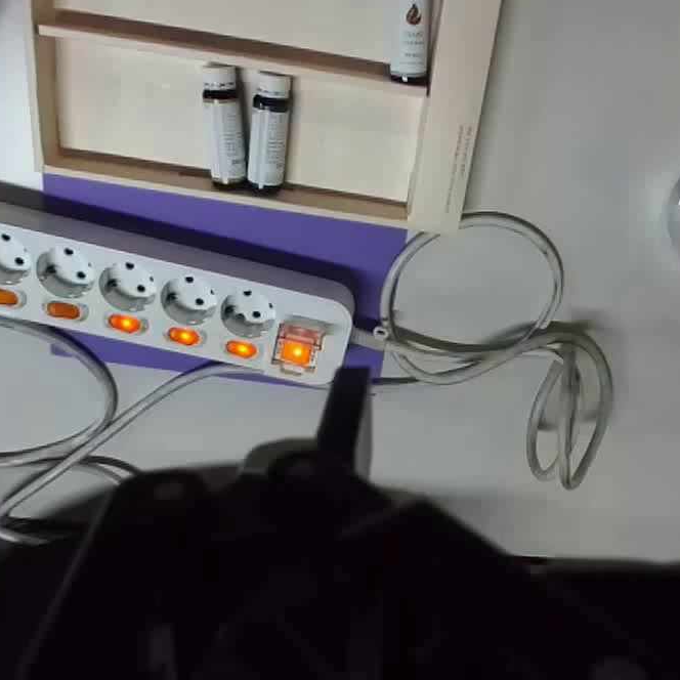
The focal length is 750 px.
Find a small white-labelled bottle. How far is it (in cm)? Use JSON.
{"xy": [224, 128], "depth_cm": 49.3}
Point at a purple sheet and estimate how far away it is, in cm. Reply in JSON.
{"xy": [343, 251], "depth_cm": 56.4}
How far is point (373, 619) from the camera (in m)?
0.098
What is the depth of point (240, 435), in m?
0.636
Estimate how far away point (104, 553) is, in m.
0.094
